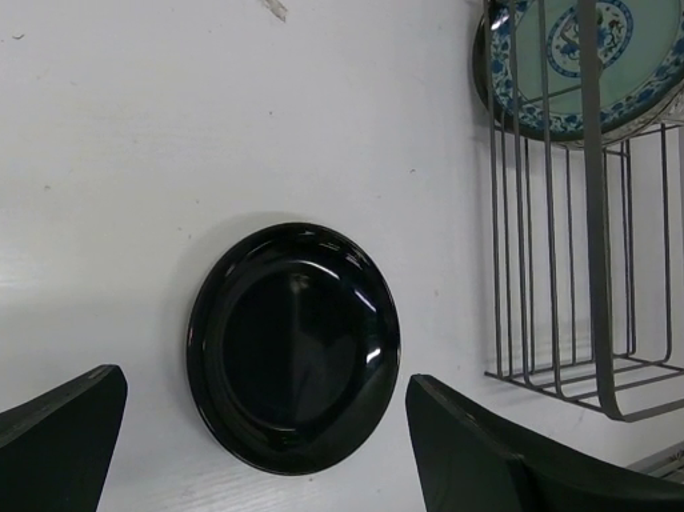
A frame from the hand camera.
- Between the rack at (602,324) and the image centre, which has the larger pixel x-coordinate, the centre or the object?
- the object
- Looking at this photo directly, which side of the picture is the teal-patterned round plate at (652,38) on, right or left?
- right
